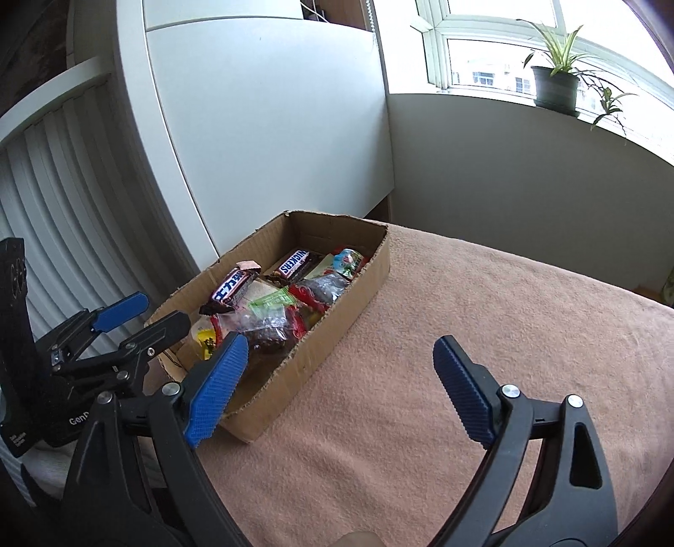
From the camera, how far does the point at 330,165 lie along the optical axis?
52.5 centimetres

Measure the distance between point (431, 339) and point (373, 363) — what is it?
61 millimetres

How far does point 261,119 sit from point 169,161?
169 mm

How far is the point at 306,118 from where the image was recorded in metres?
0.428

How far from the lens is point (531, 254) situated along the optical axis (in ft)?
2.117

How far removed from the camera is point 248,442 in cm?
17.0

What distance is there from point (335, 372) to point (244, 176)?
11.99 inches

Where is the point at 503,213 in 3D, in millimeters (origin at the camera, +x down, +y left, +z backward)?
(-155, -485, -640)

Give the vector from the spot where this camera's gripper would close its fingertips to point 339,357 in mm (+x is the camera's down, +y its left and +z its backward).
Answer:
(50, 0, -107)

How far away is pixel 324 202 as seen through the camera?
54.4cm

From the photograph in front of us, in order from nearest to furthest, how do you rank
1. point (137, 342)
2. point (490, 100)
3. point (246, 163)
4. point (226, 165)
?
1. point (137, 342)
2. point (226, 165)
3. point (246, 163)
4. point (490, 100)

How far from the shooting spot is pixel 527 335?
0.684 feet

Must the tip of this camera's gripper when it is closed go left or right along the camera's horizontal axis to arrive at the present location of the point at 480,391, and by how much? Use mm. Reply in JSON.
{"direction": "right", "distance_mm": 46}

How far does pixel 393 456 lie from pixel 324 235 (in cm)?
27.9

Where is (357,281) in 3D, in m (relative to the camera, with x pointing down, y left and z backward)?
(0.014, -0.017, -0.229)

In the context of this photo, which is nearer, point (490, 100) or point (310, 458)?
point (310, 458)

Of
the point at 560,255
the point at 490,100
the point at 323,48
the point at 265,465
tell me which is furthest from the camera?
the point at 560,255

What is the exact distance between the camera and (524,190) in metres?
0.561

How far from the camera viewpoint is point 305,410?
19.6 centimetres

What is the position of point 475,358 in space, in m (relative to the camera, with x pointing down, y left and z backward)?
(0.087, -0.128, -0.207)

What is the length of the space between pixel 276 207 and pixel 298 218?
0.307 feet

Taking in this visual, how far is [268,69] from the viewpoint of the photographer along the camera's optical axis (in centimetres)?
32.0

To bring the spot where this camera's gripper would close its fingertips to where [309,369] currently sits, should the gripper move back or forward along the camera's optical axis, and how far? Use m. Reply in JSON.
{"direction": "forward", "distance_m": 0.082}

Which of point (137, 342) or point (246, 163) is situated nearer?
point (137, 342)

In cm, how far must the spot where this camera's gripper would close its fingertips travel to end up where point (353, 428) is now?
10.6

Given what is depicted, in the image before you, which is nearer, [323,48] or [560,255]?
[323,48]

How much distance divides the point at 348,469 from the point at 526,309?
0.798ft
